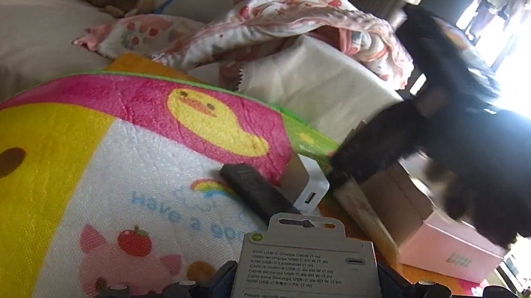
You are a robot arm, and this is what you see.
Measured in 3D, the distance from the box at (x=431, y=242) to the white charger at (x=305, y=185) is 136mm.
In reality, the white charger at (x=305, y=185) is 41mm wide.
